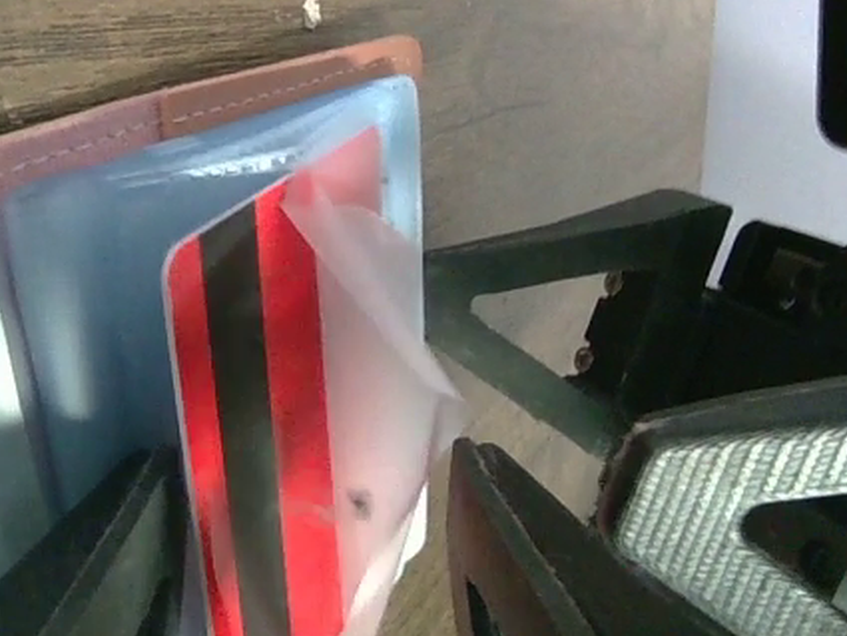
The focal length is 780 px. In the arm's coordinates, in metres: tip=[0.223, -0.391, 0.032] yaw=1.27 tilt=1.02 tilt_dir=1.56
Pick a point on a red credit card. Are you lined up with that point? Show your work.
Red credit card: pixel (244, 286)
Where the gripper would land if lowered vertically: (260, 474)
Offset right in the image ≈ -0.004 m
Offset up in the image ≈ 0.025 m
Image right, in the arm's axes = (cos(yaw), sin(yaw)) = (cos(1.27), sin(1.27)) = (0.296, 0.955)
Image up, in the arm's axes = (-sin(yaw), cos(yaw)) = (-0.955, 0.296)
Move = offset right × image right + offset up × image up = -0.004 × (0.296, 0.955) + 0.025 × (-0.955, 0.296) = (-0.025, 0.004) m
Goal = tip + move = (0.223, -0.391) + (-0.025, 0.004) = (0.198, -0.387) m
Distance to move = √((-0.025)² + 0.004²) = 0.025 m
Lined up (within 0.02 m)? 0.025 ≥ 0.02, so no
